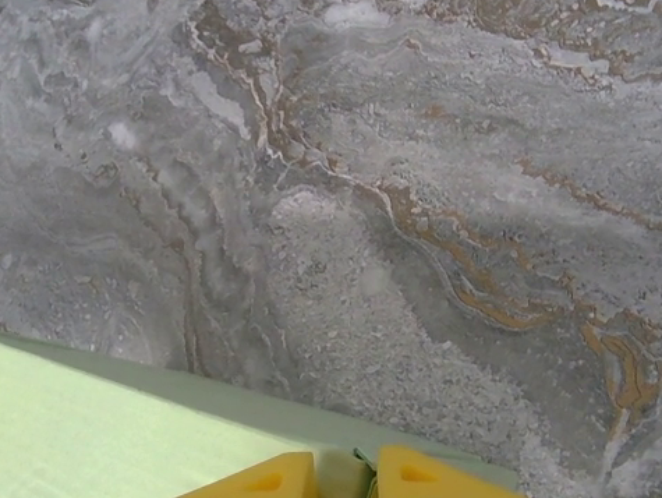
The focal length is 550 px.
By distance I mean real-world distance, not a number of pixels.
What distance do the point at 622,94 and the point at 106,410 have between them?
0.628ft

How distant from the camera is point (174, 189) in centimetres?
29.2

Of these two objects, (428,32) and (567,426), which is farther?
(428,32)

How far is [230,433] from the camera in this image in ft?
0.34

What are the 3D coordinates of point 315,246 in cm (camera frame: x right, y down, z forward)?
(-0.7, -0.1, 23.5)

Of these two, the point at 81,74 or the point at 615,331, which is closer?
the point at 615,331

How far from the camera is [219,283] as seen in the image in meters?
0.26

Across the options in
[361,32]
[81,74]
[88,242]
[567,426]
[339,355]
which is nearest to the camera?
[567,426]

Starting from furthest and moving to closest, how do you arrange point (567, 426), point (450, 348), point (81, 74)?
point (81, 74) → point (450, 348) → point (567, 426)

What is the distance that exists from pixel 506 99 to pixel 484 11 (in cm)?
4.6

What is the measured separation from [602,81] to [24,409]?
211mm

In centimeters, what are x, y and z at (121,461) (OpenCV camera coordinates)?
(-4.4, 4.5, 11.3)

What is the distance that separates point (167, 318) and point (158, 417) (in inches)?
6.20

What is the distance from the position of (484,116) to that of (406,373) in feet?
0.34

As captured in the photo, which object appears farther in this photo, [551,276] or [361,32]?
[361,32]

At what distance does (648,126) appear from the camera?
0.603 ft

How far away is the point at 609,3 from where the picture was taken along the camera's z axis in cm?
20.6

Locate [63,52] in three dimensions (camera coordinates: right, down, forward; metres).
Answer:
(-0.195, -0.143, 0.401)

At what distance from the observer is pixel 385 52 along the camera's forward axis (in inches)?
9.88

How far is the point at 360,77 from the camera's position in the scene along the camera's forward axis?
25.4 centimetres

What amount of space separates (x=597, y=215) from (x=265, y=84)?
0.17m

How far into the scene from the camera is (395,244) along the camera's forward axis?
216 millimetres

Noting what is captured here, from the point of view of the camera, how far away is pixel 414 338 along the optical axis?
200mm
